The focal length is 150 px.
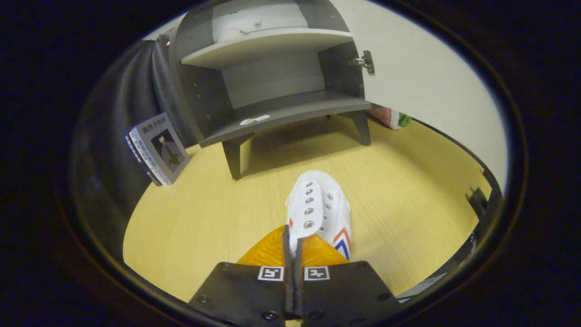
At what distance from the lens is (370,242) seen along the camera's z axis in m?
0.162

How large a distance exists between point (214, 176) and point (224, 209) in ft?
0.442

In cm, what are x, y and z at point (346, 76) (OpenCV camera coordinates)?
(13.2, -27.0, 28.9)

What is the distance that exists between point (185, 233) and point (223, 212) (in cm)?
10.8

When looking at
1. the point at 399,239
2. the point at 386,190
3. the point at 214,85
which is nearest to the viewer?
the point at 399,239

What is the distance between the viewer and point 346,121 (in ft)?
1.530

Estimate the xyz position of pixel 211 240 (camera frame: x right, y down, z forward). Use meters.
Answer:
(-0.143, 0.141, 0.199)

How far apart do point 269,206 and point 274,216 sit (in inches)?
0.99

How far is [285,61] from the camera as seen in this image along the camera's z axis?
36.7cm

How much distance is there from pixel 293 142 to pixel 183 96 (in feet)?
0.995

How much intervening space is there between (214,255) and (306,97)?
0.451 m

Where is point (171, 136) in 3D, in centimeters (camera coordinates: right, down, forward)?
(-42.9, -12.9, 37.2)

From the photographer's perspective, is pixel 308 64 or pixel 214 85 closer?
pixel 214 85

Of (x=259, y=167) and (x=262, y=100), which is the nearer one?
(x=259, y=167)

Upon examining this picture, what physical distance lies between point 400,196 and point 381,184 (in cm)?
4.6

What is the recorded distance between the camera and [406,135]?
1.146 feet

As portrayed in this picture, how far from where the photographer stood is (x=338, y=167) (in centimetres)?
29.2

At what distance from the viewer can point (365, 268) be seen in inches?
2.37

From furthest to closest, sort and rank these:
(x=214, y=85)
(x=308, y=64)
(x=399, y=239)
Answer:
(x=308, y=64), (x=214, y=85), (x=399, y=239)

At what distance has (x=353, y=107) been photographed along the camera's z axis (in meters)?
0.244

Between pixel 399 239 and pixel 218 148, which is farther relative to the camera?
pixel 218 148

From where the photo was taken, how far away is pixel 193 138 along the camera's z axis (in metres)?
0.670

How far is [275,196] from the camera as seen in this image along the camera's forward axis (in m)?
0.261
